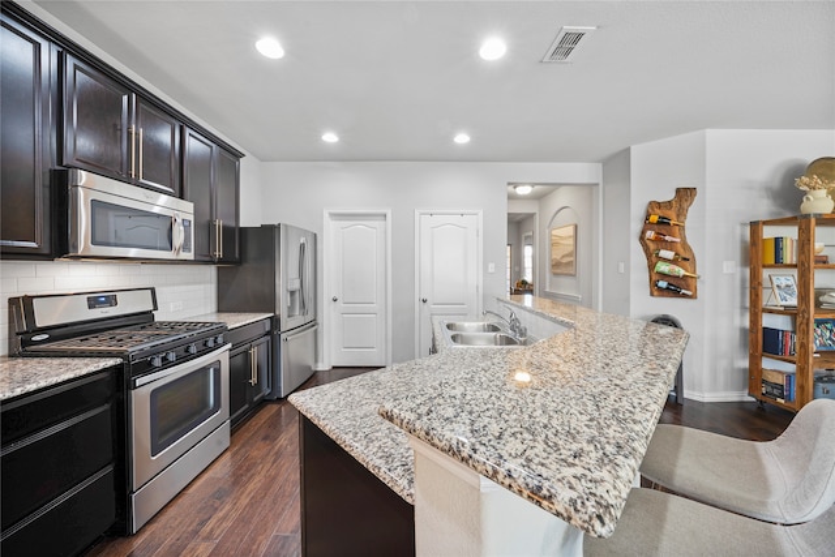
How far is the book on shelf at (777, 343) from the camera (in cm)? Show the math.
Opposite edges: (762, 341), (795, 341)
Real size ≈ 27.4 cm
Apparent size = 795 - 762 = 33 px
Focal length ≈ 370 px
Distance = focal length × real size / apparent size = 370 × 27.4 / 33 = 307.2 cm
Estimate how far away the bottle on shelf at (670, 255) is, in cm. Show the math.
Opposite edges: (654, 253), (690, 259)
Real size ≈ 34.2 cm
Apparent size = √((690 - 654)² + (259 - 253)²) = 36 px
Distance = focal length × real size / apparent size = 370 × 34.2 / 36 = 351.5 cm
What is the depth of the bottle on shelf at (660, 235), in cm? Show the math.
Opposite edges: (644, 234), (680, 240)
Real size ≈ 35.5 cm
Apparent size = √((680 - 644)² + (240 - 234)²) = 36 px
Distance = focal length × real size / apparent size = 370 × 35.5 / 36 = 364.9 cm
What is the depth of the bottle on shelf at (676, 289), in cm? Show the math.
Opposite edges: (654, 284), (692, 293)
Real size ≈ 37.6 cm
Apparent size = √((692 - 654)² + (293 - 284)²) = 39 px
Distance = focal length × real size / apparent size = 370 × 37.6 / 39 = 356.7 cm
